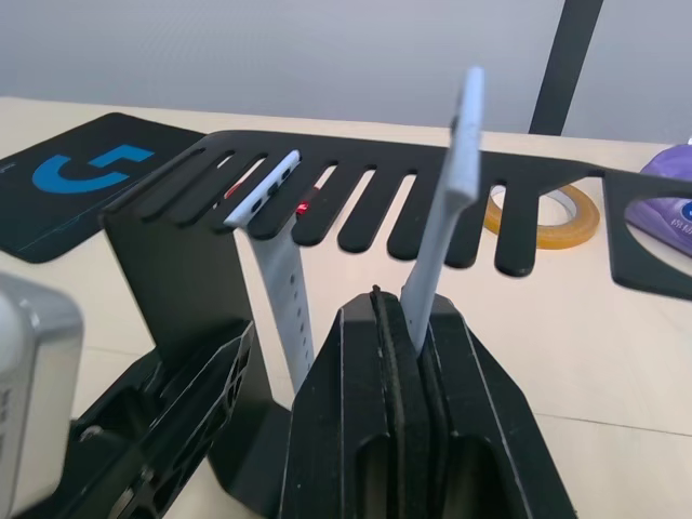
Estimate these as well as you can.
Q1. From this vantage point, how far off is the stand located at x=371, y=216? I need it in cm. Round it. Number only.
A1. 8

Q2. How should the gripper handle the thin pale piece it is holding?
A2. Grip it gently but firmly and keep it clear of the black rack's prongs so that it doesn't bend or snag.

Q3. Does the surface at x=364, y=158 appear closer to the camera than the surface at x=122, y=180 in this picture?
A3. Yes

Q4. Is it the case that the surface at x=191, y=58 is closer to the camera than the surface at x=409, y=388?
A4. No

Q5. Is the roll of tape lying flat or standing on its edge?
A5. It is lying flat on the table.

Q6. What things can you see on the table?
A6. There is a black slotted rack with a pale blue-grey piece hanging in it, a roll of yellow tape, a purple package and a black flat item with a blue logo.

